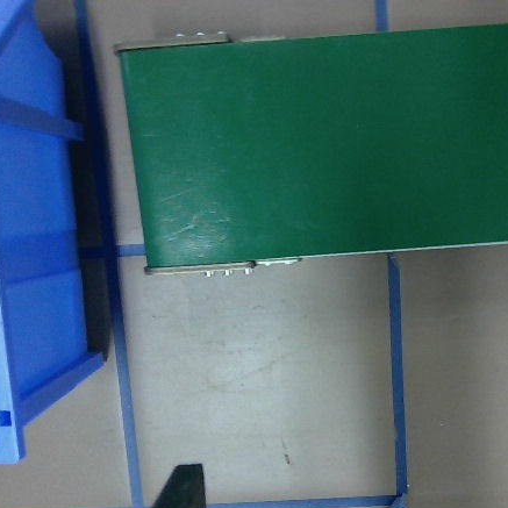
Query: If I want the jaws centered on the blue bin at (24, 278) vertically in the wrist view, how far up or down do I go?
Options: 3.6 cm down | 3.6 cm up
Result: 3.6 cm up
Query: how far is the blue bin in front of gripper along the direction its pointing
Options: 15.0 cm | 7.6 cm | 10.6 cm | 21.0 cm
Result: 21.0 cm
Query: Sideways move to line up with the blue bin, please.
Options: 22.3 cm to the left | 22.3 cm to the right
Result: 22.3 cm to the left
